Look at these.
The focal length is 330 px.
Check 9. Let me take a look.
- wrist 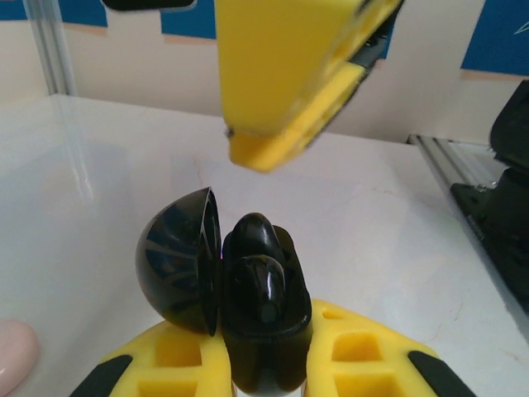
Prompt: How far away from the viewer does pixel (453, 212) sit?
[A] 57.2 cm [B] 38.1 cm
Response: [B]

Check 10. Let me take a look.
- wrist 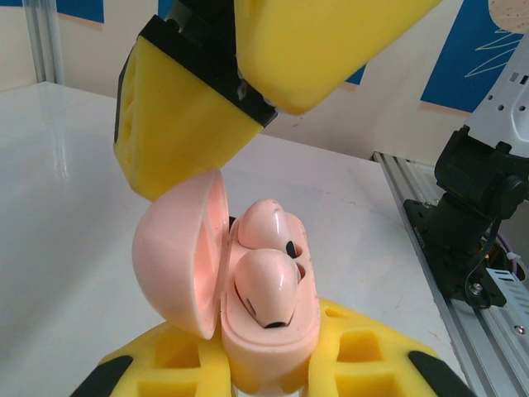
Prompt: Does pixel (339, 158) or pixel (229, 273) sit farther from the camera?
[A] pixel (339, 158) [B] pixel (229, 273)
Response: [A]

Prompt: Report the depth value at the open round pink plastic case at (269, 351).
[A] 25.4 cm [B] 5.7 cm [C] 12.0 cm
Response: [B]

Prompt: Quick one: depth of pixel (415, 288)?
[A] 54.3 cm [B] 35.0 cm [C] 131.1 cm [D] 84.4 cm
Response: [B]

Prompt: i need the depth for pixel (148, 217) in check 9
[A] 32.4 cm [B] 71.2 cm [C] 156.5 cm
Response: [A]

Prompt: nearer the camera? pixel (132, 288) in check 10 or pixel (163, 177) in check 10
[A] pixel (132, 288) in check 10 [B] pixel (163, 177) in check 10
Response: [B]

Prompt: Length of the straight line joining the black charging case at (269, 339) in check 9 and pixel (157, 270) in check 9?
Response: 2.6 cm

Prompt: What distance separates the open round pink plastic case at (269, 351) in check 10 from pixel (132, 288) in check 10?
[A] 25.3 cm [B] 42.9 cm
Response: [A]

